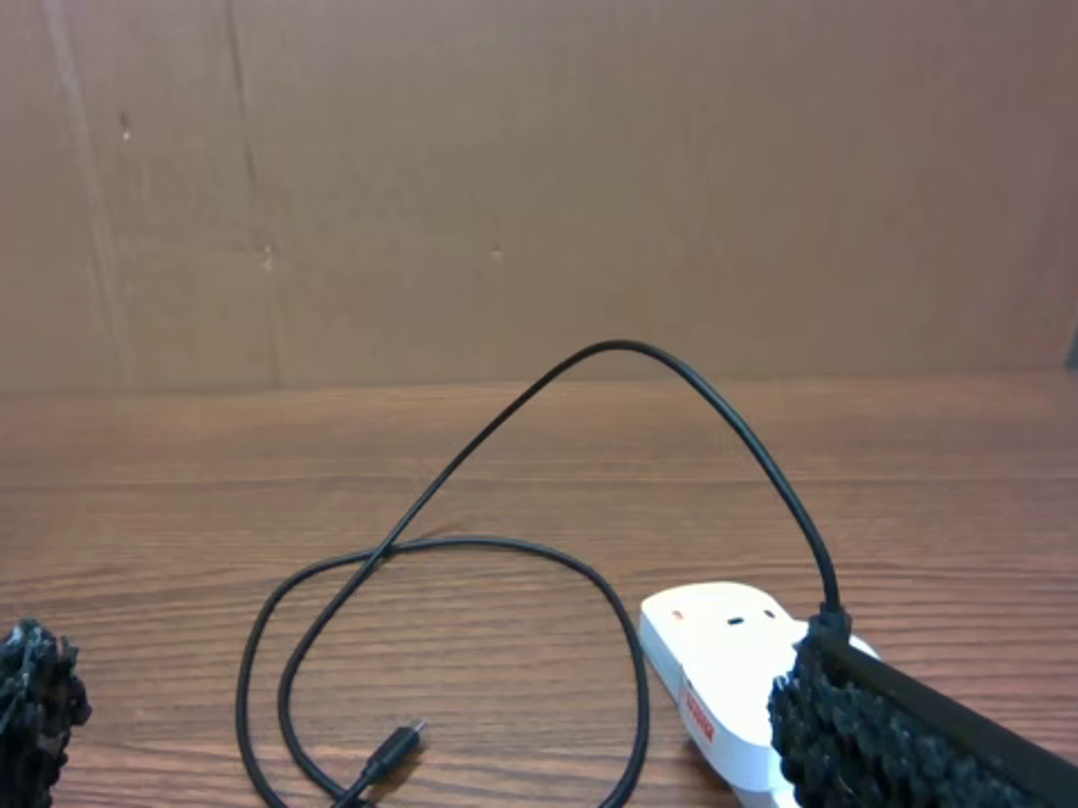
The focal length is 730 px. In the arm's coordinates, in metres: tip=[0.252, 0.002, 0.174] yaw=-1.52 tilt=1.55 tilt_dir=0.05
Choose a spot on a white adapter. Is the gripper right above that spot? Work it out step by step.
White adapter: at (722, 631)
Going straight down, the gripper lands: below the image
Error right in the image ≈ 0.116 m
Error up in the image ≈ 0.174 m
Image right, in the arm's axes = (cos(yaw), sin(yaw)) = (cos(-1.52), sin(-1.52)) = (0.051, -0.999)
Image up, in the arm's axes = (-sin(yaw), cos(yaw)) = (0.999, 0.051)
Move = error right · image right + error up · image up = 0.116 · (0.051, -0.999) + 0.174 · (0.999, 0.051) = (0.180, -0.107) m
New position = tip + move = (0.252, 0.002) + (0.180, -0.107) = (0.432, -0.105) m
Distance to move = √(0.180² + (-0.107)²) = 0.209 m
Lined up (within 0.02 m)? 0.209 ≥ 0.02, so no
